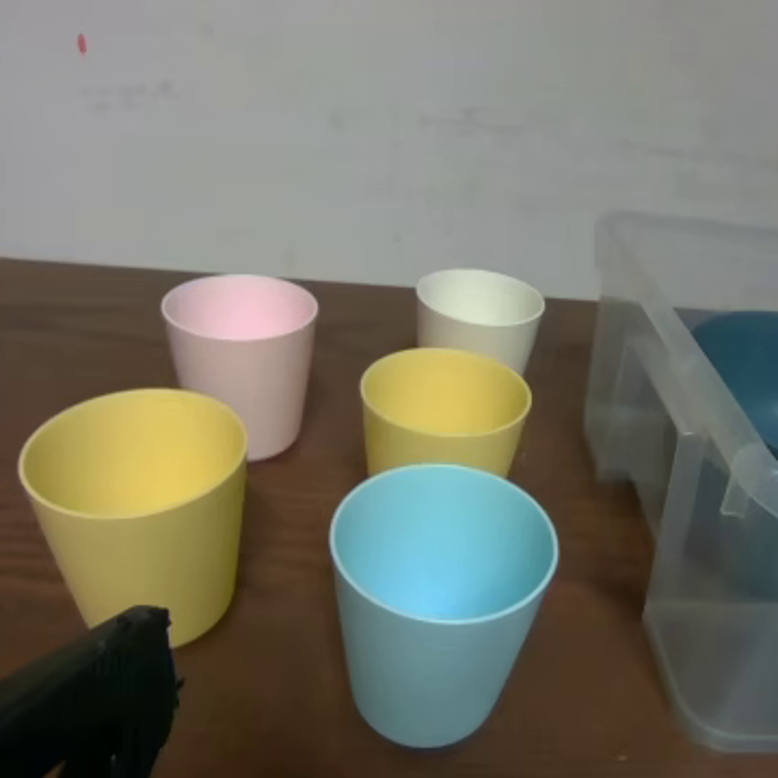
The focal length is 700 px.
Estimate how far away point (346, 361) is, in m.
0.49
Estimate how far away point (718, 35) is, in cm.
53.1
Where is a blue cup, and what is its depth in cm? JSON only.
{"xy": [444, 539], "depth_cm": 27.7}
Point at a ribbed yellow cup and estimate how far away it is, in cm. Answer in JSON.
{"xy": [132, 463], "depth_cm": 29.3}
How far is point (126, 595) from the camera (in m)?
0.25
